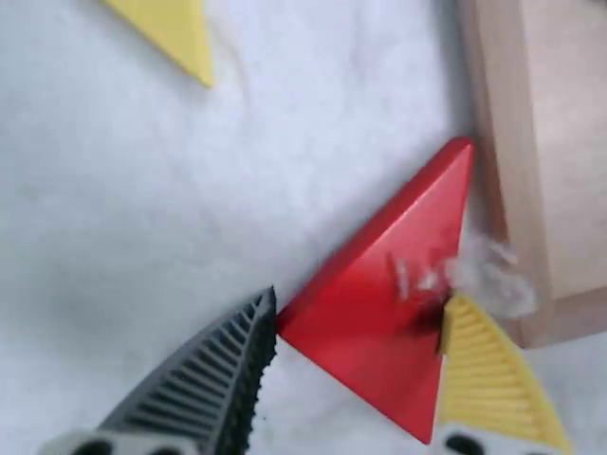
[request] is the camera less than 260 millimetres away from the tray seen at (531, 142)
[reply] Yes.
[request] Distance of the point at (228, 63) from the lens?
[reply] 104 millimetres.
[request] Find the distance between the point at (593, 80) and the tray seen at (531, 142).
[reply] 21 millimetres.
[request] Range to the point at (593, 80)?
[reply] 107 millimetres.
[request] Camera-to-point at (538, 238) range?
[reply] 120 millimetres.
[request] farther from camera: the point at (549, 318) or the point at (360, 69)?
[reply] The point at (549, 318).
